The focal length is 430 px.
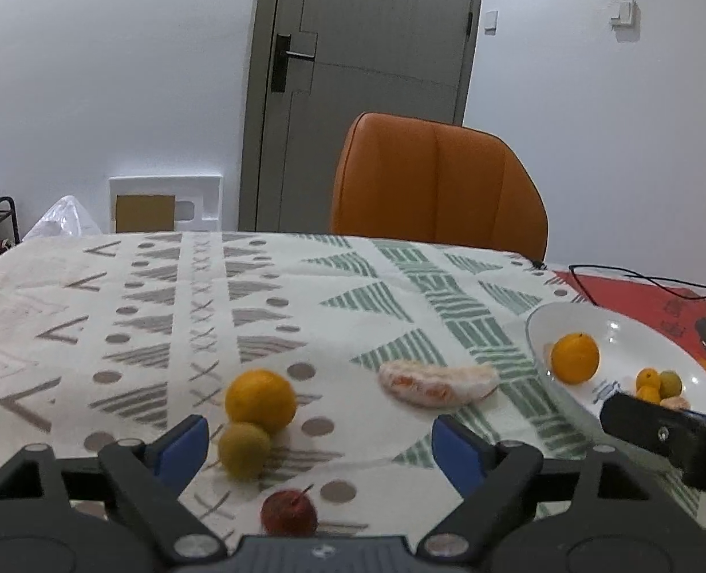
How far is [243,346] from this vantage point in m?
0.282

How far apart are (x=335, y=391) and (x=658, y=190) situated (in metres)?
0.978

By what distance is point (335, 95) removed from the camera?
1.566 meters

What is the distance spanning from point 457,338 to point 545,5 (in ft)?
4.571

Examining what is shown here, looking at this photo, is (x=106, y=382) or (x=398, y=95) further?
(x=398, y=95)

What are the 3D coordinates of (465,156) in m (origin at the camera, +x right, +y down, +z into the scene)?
(0.234, -0.271, 0.832)

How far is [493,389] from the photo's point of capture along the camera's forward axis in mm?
280

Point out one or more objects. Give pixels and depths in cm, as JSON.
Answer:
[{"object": "small yellow-green fruit", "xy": [244, 448], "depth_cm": 18.9}, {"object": "orange chair", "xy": [435, 182], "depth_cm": 82.6}, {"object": "small red fruit", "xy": [288, 513], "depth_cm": 16.2}, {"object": "peeled citrus segment", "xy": [437, 384], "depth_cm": 26.1}]

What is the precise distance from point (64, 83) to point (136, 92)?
1.048 ft

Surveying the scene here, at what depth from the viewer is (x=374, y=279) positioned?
42.1 cm

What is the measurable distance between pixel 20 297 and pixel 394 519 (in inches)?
14.20

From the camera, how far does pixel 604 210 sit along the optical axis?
39.47 inches

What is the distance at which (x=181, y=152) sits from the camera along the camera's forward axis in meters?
1.514

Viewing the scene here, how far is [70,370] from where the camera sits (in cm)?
22.6

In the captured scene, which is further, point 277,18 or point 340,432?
point 277,18

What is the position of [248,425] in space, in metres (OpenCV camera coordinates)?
(-0.051, 0.069, 0.199)

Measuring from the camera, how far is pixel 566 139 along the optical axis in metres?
1.132

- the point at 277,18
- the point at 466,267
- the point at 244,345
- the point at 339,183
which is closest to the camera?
the point at 244,345
